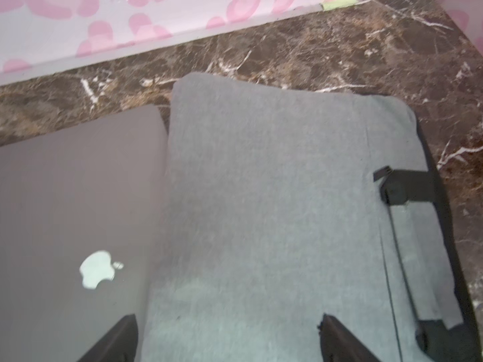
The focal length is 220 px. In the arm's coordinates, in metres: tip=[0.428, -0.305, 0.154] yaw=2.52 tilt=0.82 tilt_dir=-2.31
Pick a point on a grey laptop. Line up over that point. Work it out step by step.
Grey laptop: at (60, 196)
Spot straight below the gripper: (211, 303)
Gap right in the image ≈ -0.158 m
Gap up in the image ≈ 0.097 m
Image right, in the arm's axes = (cos(yaw), sin(yaw)) = (cos(2.52), sin(2.52)) = (-0.813, 0.582)
Image up, in the arm's axes = (-sin(yaw), cos(yaw)) = (-0.582, -0.813)
Move = gap right * image right + gap up * image up = -0.158 * (-0.813, 0.582) + 0.097 * (-0.582, -0.813) = (0.072, -0.171) m
New position = tip + move = (0.428, -0.305) + (0.072, -0.171) = (0.500, -0.476) m
Distance to move = sqrt(0.072^2 + (-0.171)^2) = 0.186 m
Lined up already (within 0.02 m)? 0.186 >= 0.02, so no
